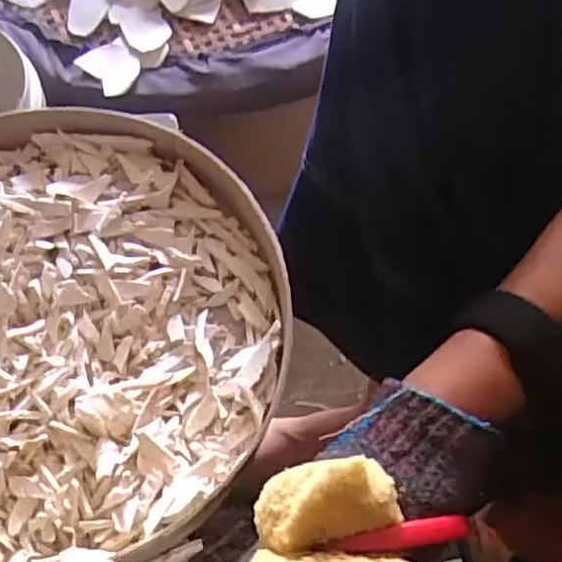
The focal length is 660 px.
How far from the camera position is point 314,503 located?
10.01 inches

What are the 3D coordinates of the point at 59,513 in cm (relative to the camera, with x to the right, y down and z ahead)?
(-11.8, 12.4, 33.1)

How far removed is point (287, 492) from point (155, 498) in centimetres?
10.7

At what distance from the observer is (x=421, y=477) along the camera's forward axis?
281 millimetres

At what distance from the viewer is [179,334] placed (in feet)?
1.30

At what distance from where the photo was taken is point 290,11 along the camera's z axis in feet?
2.90

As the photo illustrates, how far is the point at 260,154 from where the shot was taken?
94.4 centimetres

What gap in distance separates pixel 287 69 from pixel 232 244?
1.579 ft

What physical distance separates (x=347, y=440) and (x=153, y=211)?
0.677 ft

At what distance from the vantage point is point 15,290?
387 millimetres

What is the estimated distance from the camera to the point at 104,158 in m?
0.45

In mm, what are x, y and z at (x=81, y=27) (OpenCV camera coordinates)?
(-275, -343, 880)

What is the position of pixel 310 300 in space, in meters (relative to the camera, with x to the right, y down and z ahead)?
(0.018, 0.015, 0.499)

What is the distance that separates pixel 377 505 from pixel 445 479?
1.44 inches

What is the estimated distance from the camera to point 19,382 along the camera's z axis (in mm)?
363

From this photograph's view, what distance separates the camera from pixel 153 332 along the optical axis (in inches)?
15.84
